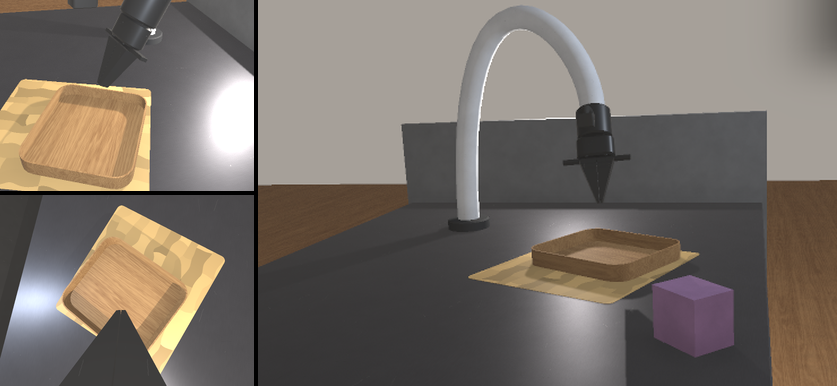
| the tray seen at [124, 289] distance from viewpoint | 0.225 m |
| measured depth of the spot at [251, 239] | 0.219 m |
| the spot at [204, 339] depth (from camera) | 0.209 m |
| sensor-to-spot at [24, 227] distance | 0.444 m |
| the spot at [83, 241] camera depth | 0.245 m |
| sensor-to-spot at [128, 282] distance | 0.225 m |
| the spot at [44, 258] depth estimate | 0.248 m |
